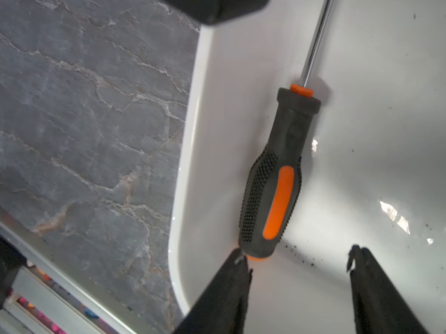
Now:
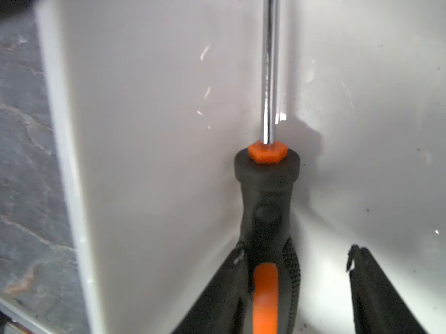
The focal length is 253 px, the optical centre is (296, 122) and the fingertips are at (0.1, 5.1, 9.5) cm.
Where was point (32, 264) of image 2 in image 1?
[67, 203]
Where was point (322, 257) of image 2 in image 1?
[315, 187]
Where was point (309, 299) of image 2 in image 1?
[301, 222]
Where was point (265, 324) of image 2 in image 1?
[277, 211]
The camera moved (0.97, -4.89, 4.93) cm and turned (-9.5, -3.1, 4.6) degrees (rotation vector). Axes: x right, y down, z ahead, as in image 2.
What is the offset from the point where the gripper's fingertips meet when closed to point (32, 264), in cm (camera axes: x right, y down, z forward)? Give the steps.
Match in image 1: (67, 203)
Lens distortion: small
Corrected for the turn = (67, 203) rotated by (9.5, 3.1, -4.6) degrees = (104, 172)
Shift in y = 172 − 264 = -92 px
Pixels from centre = 172 − 122 = 50 px
Depth = (focal length × move down − pixels from centre × move ahead) ÷ shift = (253 × (-4.89) − 50 × 4.93) ÷ (-92) = (-1237.17 − 246.5) ÷ (-92) = -1483.67 ÷ (-92) = 16.1 cm
Right of the camera ≈ -16.8 cm
Down from the camera ≈ 8.4 cm
Offset = (right, down, depth) − fingertips = (-16.8, 8.4, 16.1) − (0.1, 5.1, 9.5) = (-16.9, 3.3, 6.6) cm
Would closing now pinch that exact spot? no
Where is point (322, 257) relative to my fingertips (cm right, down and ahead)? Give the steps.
Match in image 1: (315, 187)
Lens distortion: small
Corrected for the turn = (315, 187) rotated by (9.5, 3.1, -4.6) degrees = (332, 142)
Shift in y = 142 − 257 = -115 px
Pixels from centre = 142 − 122 = 20 px
Depth = (focal length × move down − pixels from centre × move ahead) ÷ shift = (253 × (-4.89) − 20 × 4.93) ÷ (-115) = (-1237.17 − 98.6) ÷ (-115) = -1335.77 ÷ (-115) = 11.6 cm
Right of the camera ≈ 1.2 cm
Down from the camera ≈ 5.8 cm
Offset = (right, down, depth) − fingertips = (1.2, 5.8, 11.6) − (0.1, 5.1, 9.5) = (1.1, 0.7, 2.1) cm
Would closing now pinch that exact spot? no
